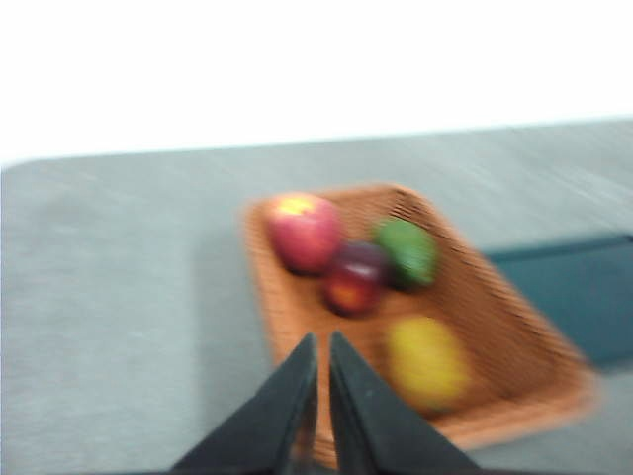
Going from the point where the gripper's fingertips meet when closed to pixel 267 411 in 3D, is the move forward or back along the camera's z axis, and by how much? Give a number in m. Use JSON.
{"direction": "back", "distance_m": 0.040}

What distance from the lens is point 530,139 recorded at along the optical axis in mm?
802

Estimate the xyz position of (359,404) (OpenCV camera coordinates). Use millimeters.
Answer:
(7, 31, 85)

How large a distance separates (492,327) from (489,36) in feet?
1.896

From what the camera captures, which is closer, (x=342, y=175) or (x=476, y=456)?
(x=476, y=456)

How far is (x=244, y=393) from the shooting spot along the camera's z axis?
347mm

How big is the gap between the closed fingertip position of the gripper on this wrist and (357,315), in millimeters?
274

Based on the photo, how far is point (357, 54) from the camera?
71.0cm

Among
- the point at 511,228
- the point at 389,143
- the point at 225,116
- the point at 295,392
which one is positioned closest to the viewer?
the point at 295,392

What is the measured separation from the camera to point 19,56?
59.5cm

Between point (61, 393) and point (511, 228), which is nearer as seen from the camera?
point (61, 393)

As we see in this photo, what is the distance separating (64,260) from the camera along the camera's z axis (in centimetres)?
48.1

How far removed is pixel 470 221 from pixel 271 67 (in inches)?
14.77

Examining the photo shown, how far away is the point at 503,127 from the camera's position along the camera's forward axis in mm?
852

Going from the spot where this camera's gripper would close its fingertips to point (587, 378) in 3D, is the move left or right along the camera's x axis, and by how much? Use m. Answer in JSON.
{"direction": "right", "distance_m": 0.167}

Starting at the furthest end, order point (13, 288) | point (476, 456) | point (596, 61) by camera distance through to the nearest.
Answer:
1. point (596, 61)
2. point (13, 288)
3. point (476, 456)

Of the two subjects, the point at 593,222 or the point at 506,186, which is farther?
the point at 506,186

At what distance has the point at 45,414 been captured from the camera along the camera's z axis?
0.329 m

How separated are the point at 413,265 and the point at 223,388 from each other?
19.2cm

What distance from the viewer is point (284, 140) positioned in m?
0.758

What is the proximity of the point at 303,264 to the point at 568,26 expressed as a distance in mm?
680

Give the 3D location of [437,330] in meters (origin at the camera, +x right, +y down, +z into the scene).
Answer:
(0.083, 0.067, 0.330)

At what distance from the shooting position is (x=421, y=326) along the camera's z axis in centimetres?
33.0

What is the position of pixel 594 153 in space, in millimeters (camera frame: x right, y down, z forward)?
(455, -142, 758)

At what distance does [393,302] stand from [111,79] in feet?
1.677

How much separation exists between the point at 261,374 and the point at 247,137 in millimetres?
473

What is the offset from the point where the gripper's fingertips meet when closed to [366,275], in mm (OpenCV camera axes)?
(35, 2, 254)
